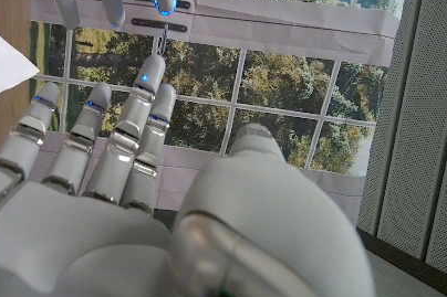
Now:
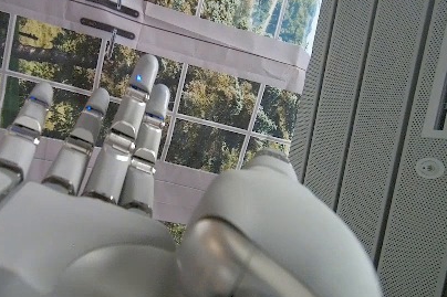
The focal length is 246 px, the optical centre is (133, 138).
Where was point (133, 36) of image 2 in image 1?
[185, 29]
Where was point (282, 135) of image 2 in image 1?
[365, 116]
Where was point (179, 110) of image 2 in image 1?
[239, 100]
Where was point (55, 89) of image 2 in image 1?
[112, 92]
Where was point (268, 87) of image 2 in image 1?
[344, 64]
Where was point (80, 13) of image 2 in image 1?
[131, 14]
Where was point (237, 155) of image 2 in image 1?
[308, 142]
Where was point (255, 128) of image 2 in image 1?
[329, 112]
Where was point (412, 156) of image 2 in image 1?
out of view
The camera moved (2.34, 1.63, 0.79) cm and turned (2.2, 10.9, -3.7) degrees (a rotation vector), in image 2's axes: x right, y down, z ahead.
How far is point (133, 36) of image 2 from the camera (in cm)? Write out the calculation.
Match in image 1: (185, 29)
Lens distortion: small, but non-square pixels can throw off triangulation
Depth by eye ≈ 56.3 cm
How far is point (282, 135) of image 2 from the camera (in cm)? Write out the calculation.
Match in image 1: (365, 116)
Lens distortion: small
With the camera's turn undone = (365, 116) rotated by (-2.2, -10.9, 3.7) degrees = (290, 139)
Disparity in x = 290 - 282 = 8 px, too small to triangulate
Depth by eye ≈ 62.7 cm
